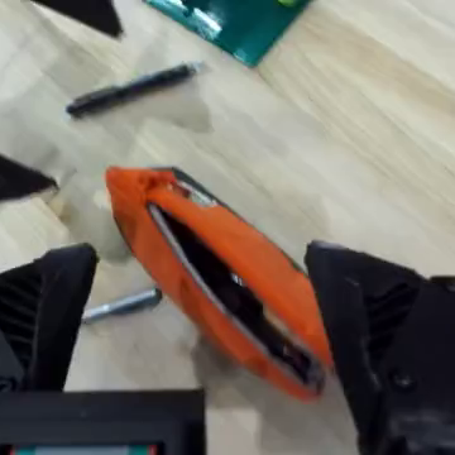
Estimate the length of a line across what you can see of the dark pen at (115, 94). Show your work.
Physical size: about 13.8 cm
Opposite edges: (68, 110), (201, 66)
Size in the image = sqrt((201 - 68)^2 + (110 - 66)^2) = 140 px
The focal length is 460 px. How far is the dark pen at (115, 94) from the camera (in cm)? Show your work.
Distance = focal length * physical size / size in the image = 460 * 13.8 / 140 = 45.3 cm
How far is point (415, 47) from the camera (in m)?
0.401
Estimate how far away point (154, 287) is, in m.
0.397
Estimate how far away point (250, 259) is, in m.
0.294
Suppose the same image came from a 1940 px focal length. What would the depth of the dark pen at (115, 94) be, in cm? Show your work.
Distance = focal length * physical size / size in the image = 1940 * 13.8 / 140 = 191.2 cm
